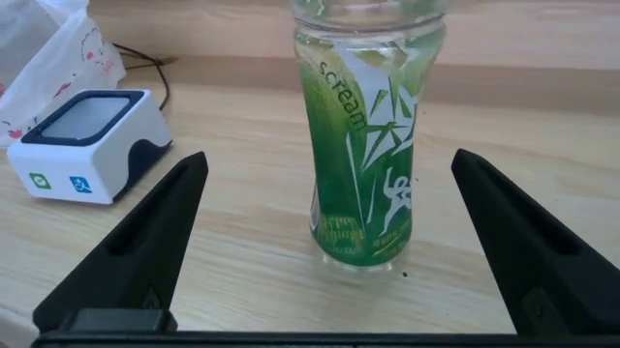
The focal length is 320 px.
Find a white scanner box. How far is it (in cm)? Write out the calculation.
Pixel: (87, 145)
Edges: (34, 195), (154, 101)
Apparent size = √((154 - 34)² + (195 - 101)²) = 152 px
True size ≈ 14.6 cm
Depth = focal length · true size / apparent size = 320 · 14.6 / 152 = 30.7 cm
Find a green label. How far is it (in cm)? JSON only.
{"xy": [368, 145], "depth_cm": 15.5}
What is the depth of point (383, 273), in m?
0.23
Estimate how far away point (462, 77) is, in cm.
44.0
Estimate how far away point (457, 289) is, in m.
0.21
